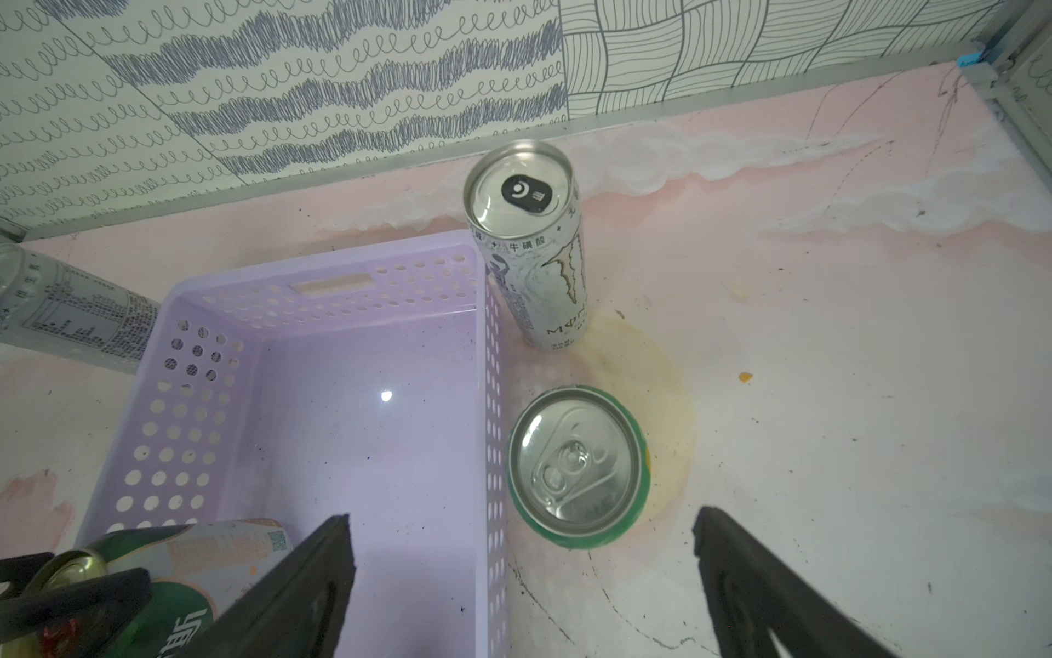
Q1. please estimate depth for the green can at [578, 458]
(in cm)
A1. Looks like 15.3 centimeters.

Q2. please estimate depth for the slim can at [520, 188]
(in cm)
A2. Looks like 17.3 centimeters.

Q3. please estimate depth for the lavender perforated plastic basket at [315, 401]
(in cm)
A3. Looks like 31.6 centimeters.

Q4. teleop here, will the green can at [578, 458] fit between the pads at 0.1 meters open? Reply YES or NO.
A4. YES.

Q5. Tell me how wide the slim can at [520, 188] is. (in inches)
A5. Around 1.9 inches across.

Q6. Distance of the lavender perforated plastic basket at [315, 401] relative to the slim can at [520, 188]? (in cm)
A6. I get 25.7 centimeters.

